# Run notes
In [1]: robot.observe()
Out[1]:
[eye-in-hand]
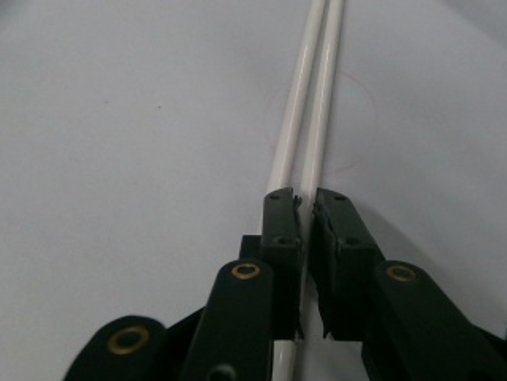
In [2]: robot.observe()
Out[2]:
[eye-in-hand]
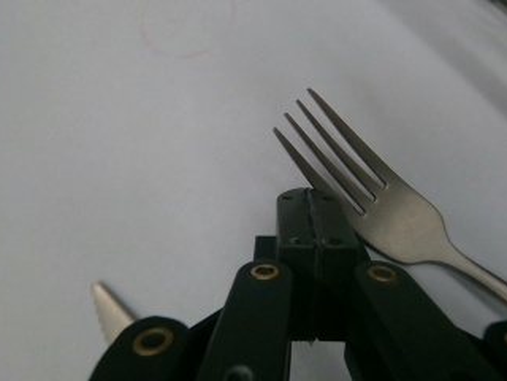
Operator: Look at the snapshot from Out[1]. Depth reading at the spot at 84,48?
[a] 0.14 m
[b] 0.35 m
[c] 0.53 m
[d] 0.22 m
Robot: a
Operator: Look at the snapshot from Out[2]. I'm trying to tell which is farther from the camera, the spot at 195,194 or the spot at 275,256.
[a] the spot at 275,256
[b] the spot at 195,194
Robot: b
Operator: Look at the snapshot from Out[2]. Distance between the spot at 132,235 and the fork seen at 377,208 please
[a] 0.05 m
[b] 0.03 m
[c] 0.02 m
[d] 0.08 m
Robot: d
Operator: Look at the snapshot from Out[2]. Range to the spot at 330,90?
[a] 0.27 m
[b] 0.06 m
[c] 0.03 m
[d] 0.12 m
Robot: d
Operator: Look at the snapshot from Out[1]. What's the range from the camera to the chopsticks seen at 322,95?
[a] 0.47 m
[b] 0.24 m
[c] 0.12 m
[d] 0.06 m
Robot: c
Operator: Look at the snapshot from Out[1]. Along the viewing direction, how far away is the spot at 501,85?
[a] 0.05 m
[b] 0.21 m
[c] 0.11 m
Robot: c
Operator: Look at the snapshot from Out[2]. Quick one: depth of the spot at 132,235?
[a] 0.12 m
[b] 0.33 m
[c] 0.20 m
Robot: a
